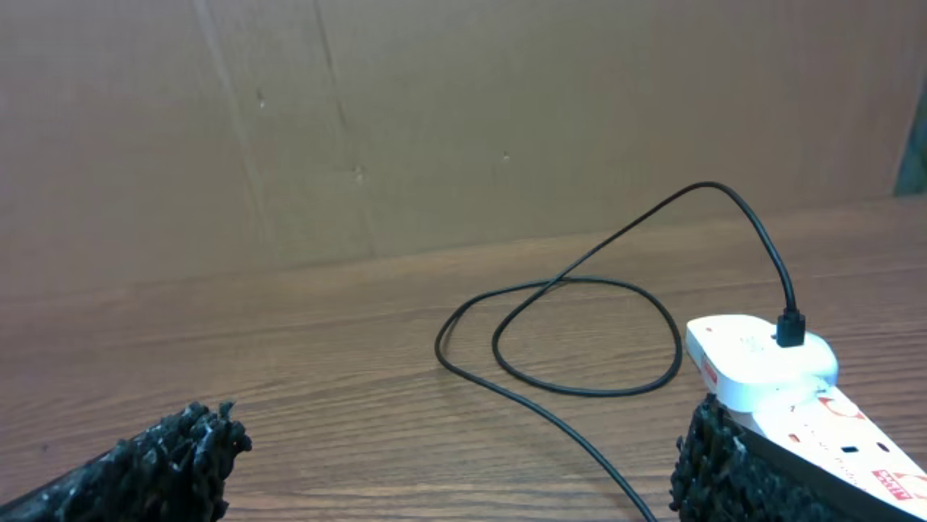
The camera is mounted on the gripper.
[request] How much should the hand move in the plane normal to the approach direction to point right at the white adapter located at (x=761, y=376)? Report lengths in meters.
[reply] Go 0.18 meters to the right and 0.11 meters down.
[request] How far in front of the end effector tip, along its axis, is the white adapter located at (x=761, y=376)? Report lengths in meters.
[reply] Roughly 0.15 meters ahead of the tips.
